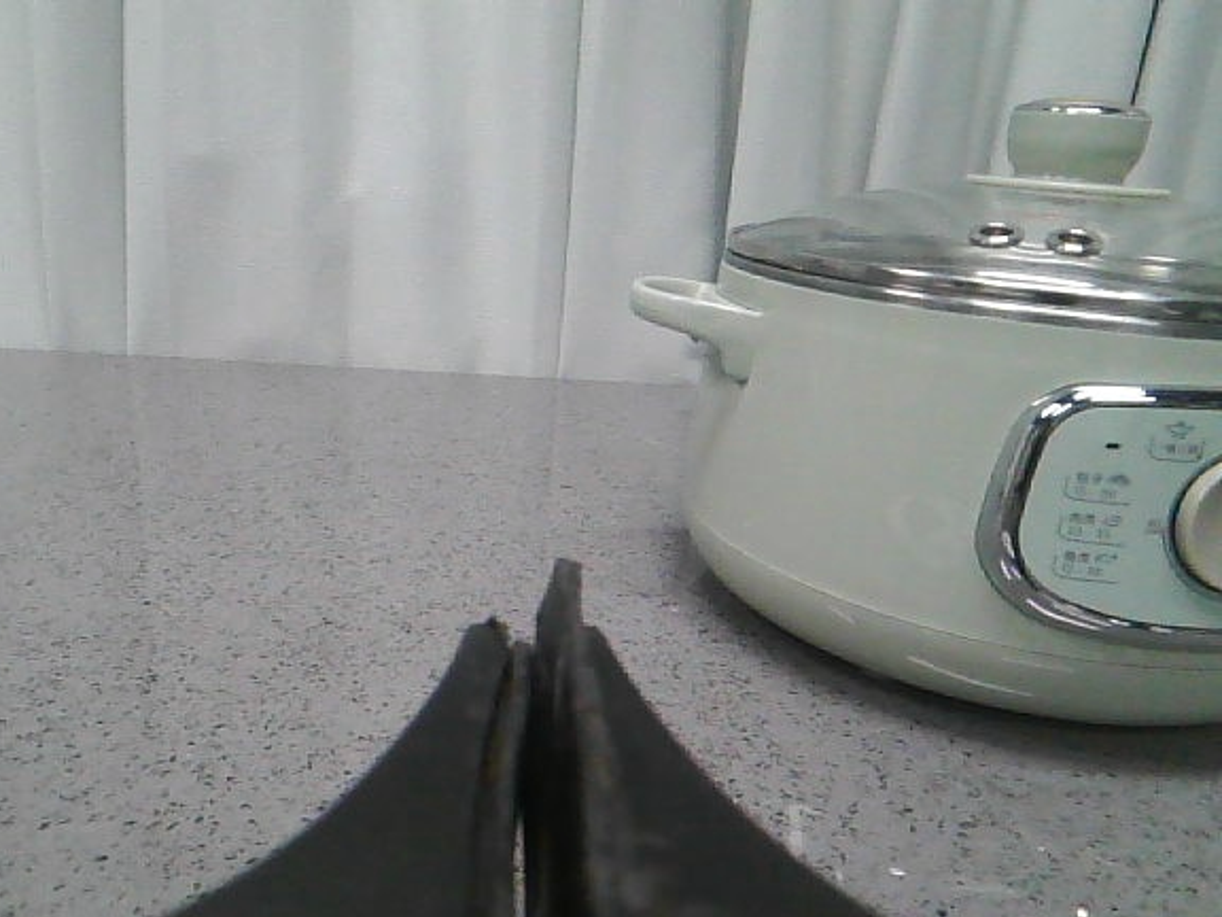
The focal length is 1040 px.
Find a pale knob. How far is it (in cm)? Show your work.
Location: (1074, 139)
Edge pixels: (1075, 180), (1081, 100)
Apparent size = √((1081 − 1075)² + (180 − 100)²) = 80 px
Real size ≈ 2.7 cm
Distance from the camera = focal length × real size ÷ apparent size = 1040 × 2.7 ÷ 80 = 35.1 cm
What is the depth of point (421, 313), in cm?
77.4
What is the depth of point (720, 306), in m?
0.354
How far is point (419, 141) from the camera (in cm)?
73.0
